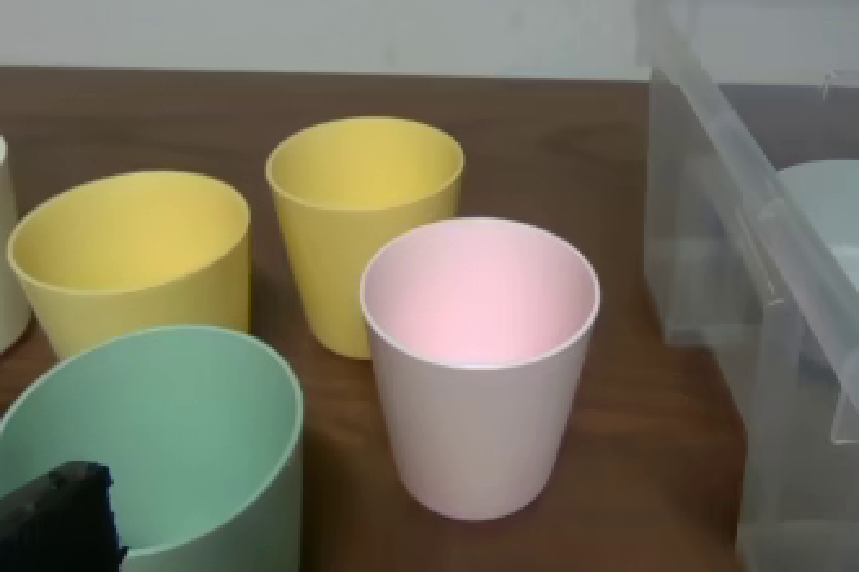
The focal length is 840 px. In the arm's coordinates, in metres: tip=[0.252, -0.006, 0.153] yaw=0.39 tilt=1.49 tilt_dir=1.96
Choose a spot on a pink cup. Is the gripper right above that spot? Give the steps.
Pink cup: at (479, 283)
Where the gripper would land: below the image
Error right in the image ≈ -0.001 m
Error up in the image ≈ 0.182 m
Image right, in the arm's axes = (cos(yaw), sin(yaw)) = (cos(0.39), sin(0.39)) = (0.925, 0.380)
Image up, in the arm's axes = (-sin(yaw), cos(yaw)) = (-0.380, 0.925)
Move = error right × image right + error up × image up = -0.001 × (0.925, 0.380) + 0.182 × (-0.380, 0.925) = (-0.070, 0.168) m
Target = tip + move = (0.252, -0.006) + (-0.070, 0.168) = (0.182, 0.162) m
Length of the move = √((-0.070)² + 0.168²) = 0.182 m
Lined up (within 0.02 m)? 0.182 ≥ 0.02, so no
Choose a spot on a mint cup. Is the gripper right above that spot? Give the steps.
Mint cup: at (174, 407)
Where the gripper would land: below the image
Error right in the image ≈ -0.091 m
Error up in the image ≈ 0.121 m
Image right, in the arm's axes = (cos(yaw), sin(yaw)) = (cos(0.39), sin(0.39)) = (0.925, 0.380)
Image up, in the arm's axes = (-sin(yaw), cos(yaw)) = (-0.380, 0.925)
Move = error right × image right + error up × image up = -0.091 × (0.925, 0.380) + 0.121 × (-0.380, 0.925) = (-0.130, 0.077) m
Target = tip + move = (0.252, -0.006) + (-0.130, 0.077) = (0.122, 0.071) m
Length of the move = √((-0.130)² + 0.077²) = 0.151 m
Lined up (within 0.02 m)? 0.151 ≥ 0.02, so no
